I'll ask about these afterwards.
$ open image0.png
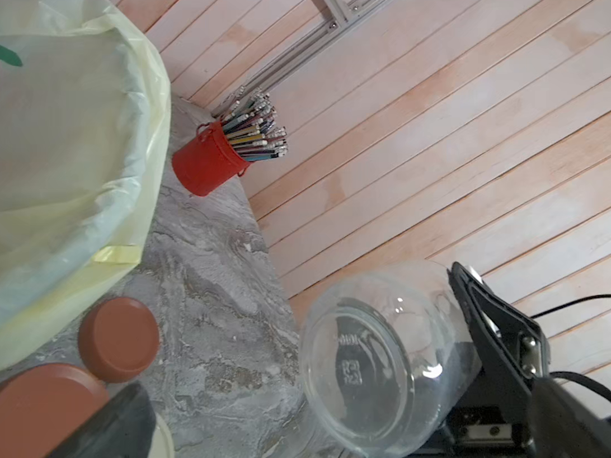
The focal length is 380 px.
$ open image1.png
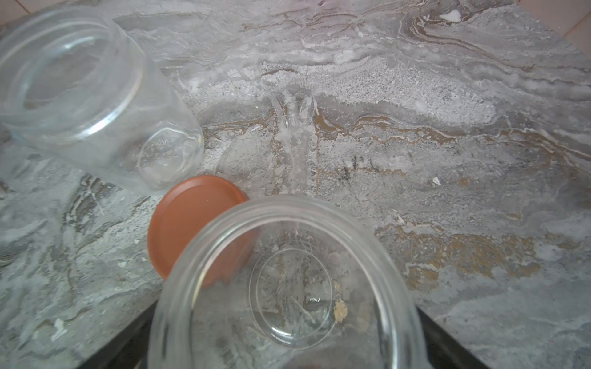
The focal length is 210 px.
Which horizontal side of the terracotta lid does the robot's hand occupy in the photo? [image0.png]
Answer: right
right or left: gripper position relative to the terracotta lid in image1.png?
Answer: right
